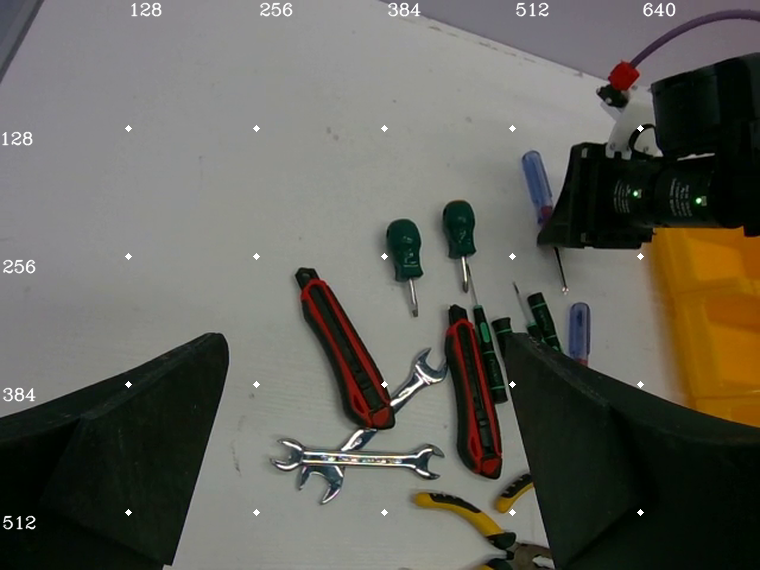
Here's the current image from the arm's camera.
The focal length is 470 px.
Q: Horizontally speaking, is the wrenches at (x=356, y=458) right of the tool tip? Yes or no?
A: no
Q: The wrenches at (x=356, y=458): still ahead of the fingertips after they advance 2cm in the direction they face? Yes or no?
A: yes
